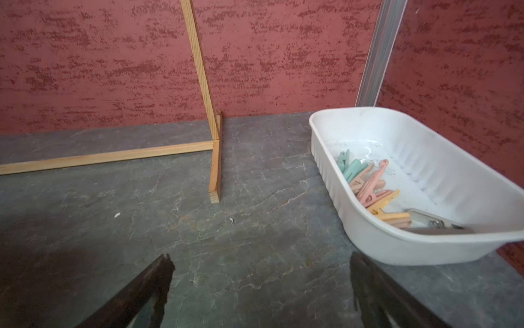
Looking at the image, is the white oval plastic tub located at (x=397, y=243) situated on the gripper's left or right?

right

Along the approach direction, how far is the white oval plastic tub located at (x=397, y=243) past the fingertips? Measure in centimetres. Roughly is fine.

5 centimetres

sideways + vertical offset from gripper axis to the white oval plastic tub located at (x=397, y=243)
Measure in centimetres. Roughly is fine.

right: 12 centimetres and down: 5 centimetres

